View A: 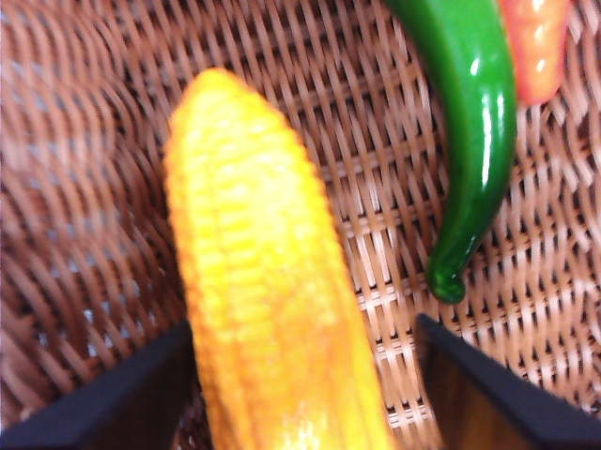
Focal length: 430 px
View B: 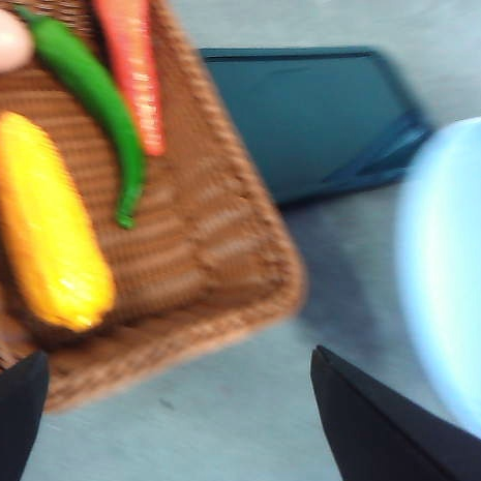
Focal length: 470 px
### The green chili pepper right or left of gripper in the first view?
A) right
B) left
A

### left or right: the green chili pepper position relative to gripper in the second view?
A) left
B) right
A

